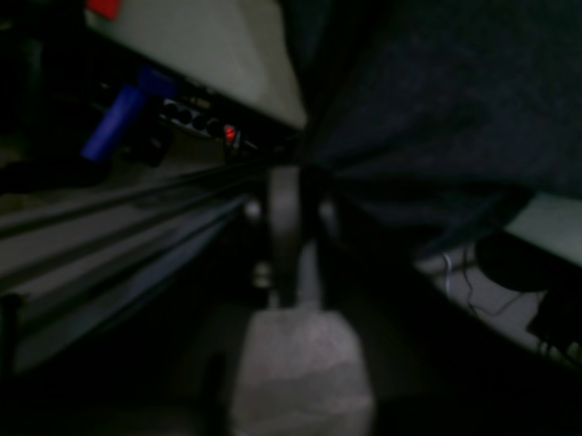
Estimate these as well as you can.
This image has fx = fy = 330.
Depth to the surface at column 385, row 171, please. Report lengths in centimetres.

11.6 centimetres

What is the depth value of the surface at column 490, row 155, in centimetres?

10.9 centimetres

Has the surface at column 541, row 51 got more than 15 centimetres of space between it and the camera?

No

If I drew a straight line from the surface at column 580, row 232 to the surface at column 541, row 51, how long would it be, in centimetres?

6.8 centimetres

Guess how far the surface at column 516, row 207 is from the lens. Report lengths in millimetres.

119 millimetres

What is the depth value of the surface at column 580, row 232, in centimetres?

12.0 centimetres

